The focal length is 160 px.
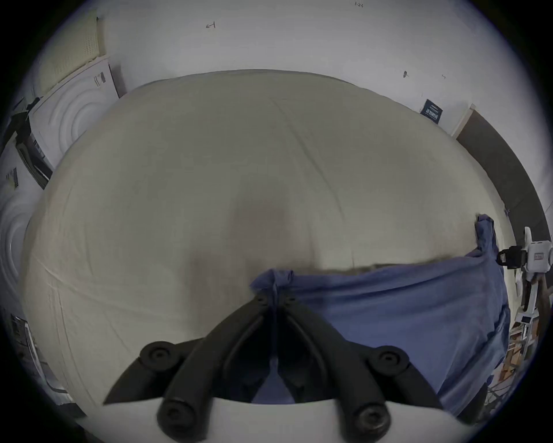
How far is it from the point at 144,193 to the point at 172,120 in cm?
18.2

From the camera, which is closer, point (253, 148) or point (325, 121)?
point (253, 148)

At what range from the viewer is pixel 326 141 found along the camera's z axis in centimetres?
20.9

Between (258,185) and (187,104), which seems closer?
(258,185)

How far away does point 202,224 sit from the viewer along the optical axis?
0.442 ft

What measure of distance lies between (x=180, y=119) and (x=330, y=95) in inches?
14.93

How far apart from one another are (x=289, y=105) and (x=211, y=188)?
244 mm

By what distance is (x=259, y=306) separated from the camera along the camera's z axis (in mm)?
83

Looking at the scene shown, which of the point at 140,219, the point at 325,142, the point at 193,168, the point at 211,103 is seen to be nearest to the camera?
the point at 140,219

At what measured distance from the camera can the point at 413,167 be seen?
216 millimetres

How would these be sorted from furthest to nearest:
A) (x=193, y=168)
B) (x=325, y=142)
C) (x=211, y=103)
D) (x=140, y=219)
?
(x=211, y=103), (x=325, y=142), (x=193, y=168), (x=140, y=219)

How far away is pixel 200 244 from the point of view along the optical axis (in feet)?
0.417

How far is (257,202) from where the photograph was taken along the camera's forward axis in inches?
5.89

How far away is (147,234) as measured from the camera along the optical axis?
0.125m

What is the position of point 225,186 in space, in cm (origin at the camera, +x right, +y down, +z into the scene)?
(-5.1, -3.6, 15.6)

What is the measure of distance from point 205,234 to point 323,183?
0.419 ft

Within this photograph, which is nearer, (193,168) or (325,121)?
(193,168)

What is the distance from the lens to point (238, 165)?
0.171 metres

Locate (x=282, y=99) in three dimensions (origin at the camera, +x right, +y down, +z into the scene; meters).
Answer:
(0.012, -0.259, 0.285)

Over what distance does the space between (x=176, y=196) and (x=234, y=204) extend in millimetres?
65

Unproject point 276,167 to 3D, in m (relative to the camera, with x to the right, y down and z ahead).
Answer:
(0.000, -0.060, 0.173)

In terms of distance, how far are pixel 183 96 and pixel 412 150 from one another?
0.575 meters

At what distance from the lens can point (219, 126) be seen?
0.212 m
